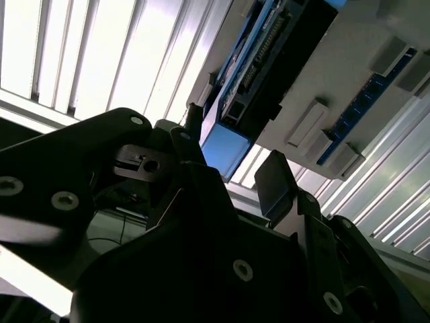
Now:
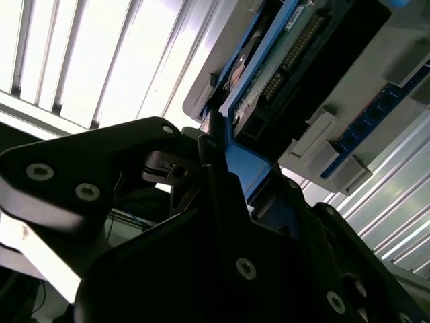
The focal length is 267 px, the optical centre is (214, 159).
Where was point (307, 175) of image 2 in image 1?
[304, 163]
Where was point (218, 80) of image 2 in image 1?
[216, 79]
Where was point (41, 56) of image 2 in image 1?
[56, 64]
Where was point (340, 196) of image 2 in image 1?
[337, 182]
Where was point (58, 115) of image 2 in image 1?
[73, 116]
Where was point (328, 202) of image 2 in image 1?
[326, 188]
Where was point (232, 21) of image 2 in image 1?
[226, 23]
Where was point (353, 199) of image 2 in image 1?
[349, 184]
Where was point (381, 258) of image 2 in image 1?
[382, 241]
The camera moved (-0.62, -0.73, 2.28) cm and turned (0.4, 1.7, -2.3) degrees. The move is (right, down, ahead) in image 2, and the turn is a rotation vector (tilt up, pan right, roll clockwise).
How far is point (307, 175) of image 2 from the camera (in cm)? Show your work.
Same point in image 1: (304, 163)
Lens distortion: small
Corrected for the turn = (304, 163) rotated by (-0.4, -1.7, 2.3) degrees = (295, 168)
Shift in x = 295 − 307 = -12 px
Pixels from centre = 295 − 214 = 81 px
Depth = (focal length × move right − pixels from centre × move ahead) ÷ shift = (267 × (-0.62) − 81 × 2.28) ÷ (-12) = (-165.54 − 184.68) ÷ (-12) = -350.22 ÷ (-12) = 29.2 cm
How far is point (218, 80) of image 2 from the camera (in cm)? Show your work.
Same point in image 1: (216, 79)
Lens distortion: small
Corrected for the turn = (216, 79) rotated by (-0.4, -1.7, 2.3) degrees = (211, 81)
Shift in x = 211 − 218 = -7 px, too small to triangulate
Estimated depth ≈ 24.0 cm
